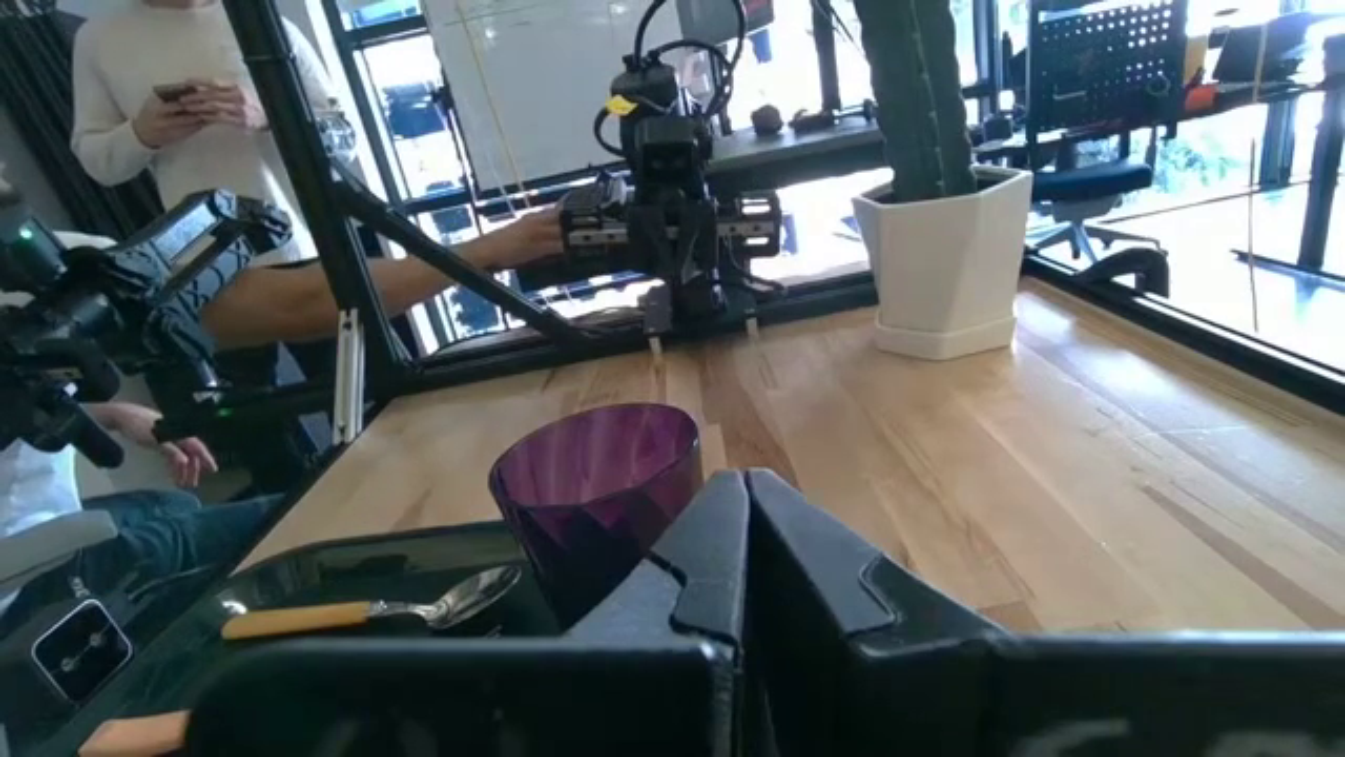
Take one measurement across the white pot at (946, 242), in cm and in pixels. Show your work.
True size: about 12.0 cm
Opposite edges: (874, 277), (1021, 252)
Apparent size = sqrt((1021 - 874)^2 + (277 - 252)^2) = 149 px
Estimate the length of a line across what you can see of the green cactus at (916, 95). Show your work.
True size: about 6.4 cm
Opposite edges: (878, 103), (958, 88)
Apparent size = sqrt((958 - 878)^2 + (103 - 88)^2) = 81 px
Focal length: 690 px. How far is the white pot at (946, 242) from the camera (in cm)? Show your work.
Depth = focal length * true size / apparent size = 690 * 12.0 / 149 = 55.6 cm
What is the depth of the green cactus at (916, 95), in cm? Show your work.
Depth = focal length * true size / apparent size = 690 * 6.4 / 81 = 54.5 cm
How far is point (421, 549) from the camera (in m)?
0.443
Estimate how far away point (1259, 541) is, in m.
0.326
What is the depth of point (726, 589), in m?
0.067
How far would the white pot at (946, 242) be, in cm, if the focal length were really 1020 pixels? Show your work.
Depth = focal length * true size / apparent size = 1020 * 12.0 / 149 = 82.1 cm
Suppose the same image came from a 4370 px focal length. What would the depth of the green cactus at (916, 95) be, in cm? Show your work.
Depth = focal length * true size / apparent size = 4370 * 6.4 / 81 = 345.3 cm
